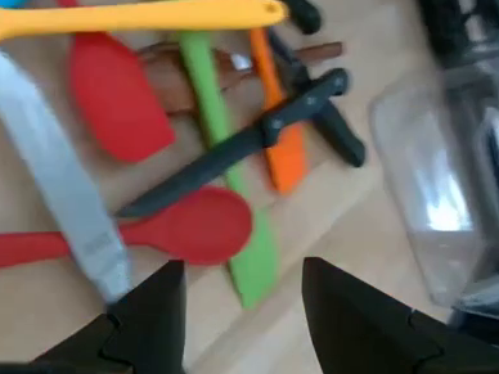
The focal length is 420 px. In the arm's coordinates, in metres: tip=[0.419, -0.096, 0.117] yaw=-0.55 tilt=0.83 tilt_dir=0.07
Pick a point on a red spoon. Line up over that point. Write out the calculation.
Red spoon: pixel (32, 240)
Where the gripper would land: (73, 258)
Error right in the image ≈ -0.016 m
Error up in the image ≈ 0.008 m
Image right, in the arm's axes = (cos(yaw), sin(yaw)) = (cos(-0.55), sin(-0.55)) = (0.853, -0.523)
Image up, in the arm's axes = (-sin(yaw), cos(yaw)) = (0.523, 0.853)
Move = error right × image right + error up × image up = -0.016 × (0.853, -0.523) + 0.008 × (0.523, 0.853) = (-0.009, 0.015) m
Target = tip + move = (0.419, -0.096) + (-0.009, 0.015) = (0.410, -0.081) m
Distance to move = √((-0.009)² + 0.015²) = 0.017 m
Lined up before the move (within 0.02 m)? 0.017 < 0.02, so yes
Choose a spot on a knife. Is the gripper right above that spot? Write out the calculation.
Knife: pixel (52, 183)
Where the gripper would land: (73, 258)
Error right in the image ≈ -0.011 m
Error up in the image ≈ 0.033 m
Image right, in the arm's axes = (cos(yaw), sin(yaw)) = (cos(-0.55), sin(-0.55)) = (0.853, -0.523)
Image up, in the arm's axes = (-sin(yaw), cos(yaw)) = (0.523, 0.853)
Move = error right × image right + error up × image up = -0.011 × (0.853, -0.523) + 0.033 × (0.523, 0.853) = (0.008, 0.034) m
Target = tip + move = (0.419, -0.096) + (0.008, 0.034) = (0.427, -0.062) m
Distance to move = √(0.008² + 0.034²) = 0.035 m
Lined up (within 0.02 m)? 0.035 ≥ 0.02, so no
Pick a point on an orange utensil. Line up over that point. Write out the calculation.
Orange utensil: pixel (270, 93)
Where the gripper would land: (73, 258)
Error right in the image ≈ 0.127 m
Error up in the image ≈ 0.103 m
Image right, in the arm's axes = (cos(yaw), sin(yaw)) = (cos(-0.55), sin(-0.55)) = (0.853, -0.523)
Image up, in the arm's axes = (-sin(yaw), cos(yaw)) = (0.523, 0.853)
Move = error right × image right + error up × image up = 0.127 × (0.853, -0.523) + 0.103 × (0.523, 0.853) = (0.162, 0.021) m
Target = tip + move = (0.419, -0.096) + (0.162, 0.021) = (0.581, -0.075) m
Distance to move = √(0.162² + 0.021²) = 0.163 m
Lined up before the move (within 0.02 m)? 0.163 ≥ 0.02, so no
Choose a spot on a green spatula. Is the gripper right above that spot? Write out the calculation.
Green spatula: pixel (207, 94)
Where the gripper would land: (73, 258)
Error right in the image ≈ 0.066 m
Error up in the image ≈ 0.086 m
Image right, in the arm's axes = (cos(yaw), sin(yaw)) = (cos(-0.55), sin(-0.55)) = (0.853, -0.523)
Image up, in the arm's axes = (-sin(yaw), cos(yaw)) = (0.523, 0.853)
Move = error right × image right + error up × image up = 0.066 × (0.853, -0.523) + 0.086 × (0.523, 0.853) = (0.101, 0.039) m
Target = tip + move = (0.419, -0.096) + (0.101, 0.039) = (0.520, -0.057) m
Distance to move = √(0.101² + 0.039²) = 0.108 m
Lined up (within 0.02 m)? 0.108 ≥ 0.02, so no
